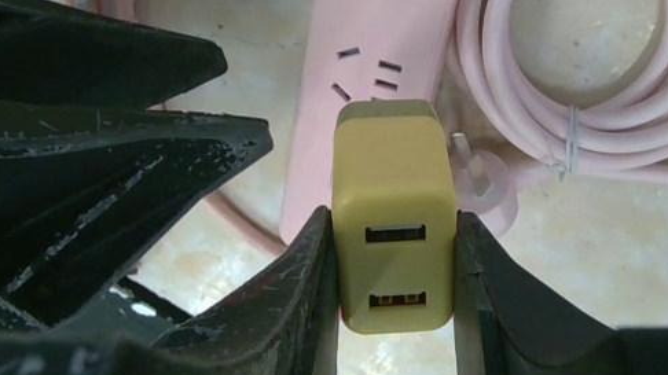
How does the pink power strip compare with the yellow-green plug in distance from the camera? Answer farther or closer.
farther
Is the yellow-green plug narrow enough for gripper fingers that max out at 1 cm? (yes/no)
no
Is the free socket a place that the yellow-green plug reaches by moving closer to the camera or farther from the camera?
farther
As seen in the frame, should the yellow-green plug be carried up or down to reach the pink power strip?
up
In the camera image, is the pink power strip up or down from the free socket?
up
